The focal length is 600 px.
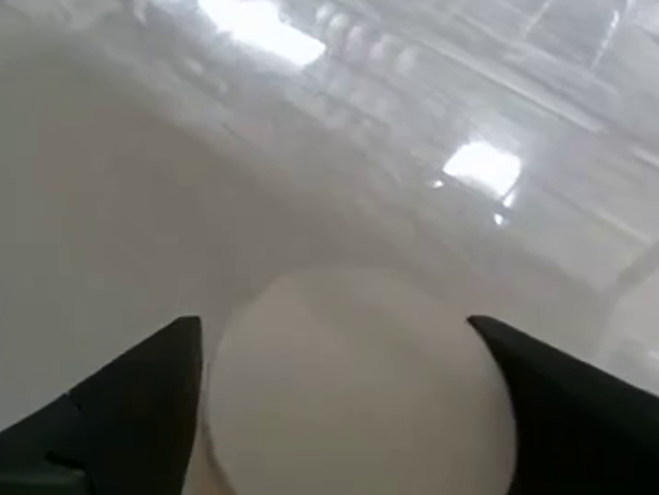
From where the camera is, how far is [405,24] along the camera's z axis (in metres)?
0.255

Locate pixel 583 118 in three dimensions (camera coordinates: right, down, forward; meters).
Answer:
(0.096, -0.049, 0.234)

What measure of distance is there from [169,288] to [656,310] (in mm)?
143

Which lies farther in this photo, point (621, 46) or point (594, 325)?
point (621, 46)

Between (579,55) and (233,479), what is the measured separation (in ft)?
0.807

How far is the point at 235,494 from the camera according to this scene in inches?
2.90

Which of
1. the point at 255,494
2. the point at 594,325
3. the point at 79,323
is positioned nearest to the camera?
the point at 255,494

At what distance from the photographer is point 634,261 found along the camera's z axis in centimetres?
19.4

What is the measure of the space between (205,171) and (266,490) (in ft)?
0.442

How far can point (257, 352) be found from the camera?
0.276ft

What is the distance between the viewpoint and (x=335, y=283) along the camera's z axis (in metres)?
0.093

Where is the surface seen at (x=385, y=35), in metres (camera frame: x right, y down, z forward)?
(0.023, -0.087, 0.249)

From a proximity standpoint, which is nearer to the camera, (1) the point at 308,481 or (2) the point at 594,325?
(1) the point at 308,481

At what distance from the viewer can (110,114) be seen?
20.5cm

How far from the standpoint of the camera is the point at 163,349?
0.088 meters

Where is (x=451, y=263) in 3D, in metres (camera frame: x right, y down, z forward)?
(0.036, 0.005, 0.182)

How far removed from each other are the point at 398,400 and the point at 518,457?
0.021 metres

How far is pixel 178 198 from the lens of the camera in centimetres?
18.5

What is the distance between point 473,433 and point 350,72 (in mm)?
176

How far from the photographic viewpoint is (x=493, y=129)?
0.222 metres

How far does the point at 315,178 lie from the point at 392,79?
0.206 ft

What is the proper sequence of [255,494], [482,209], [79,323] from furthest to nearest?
[482,209] > [79,323] > [255,494]

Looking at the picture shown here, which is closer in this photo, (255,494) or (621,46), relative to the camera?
(255,494)
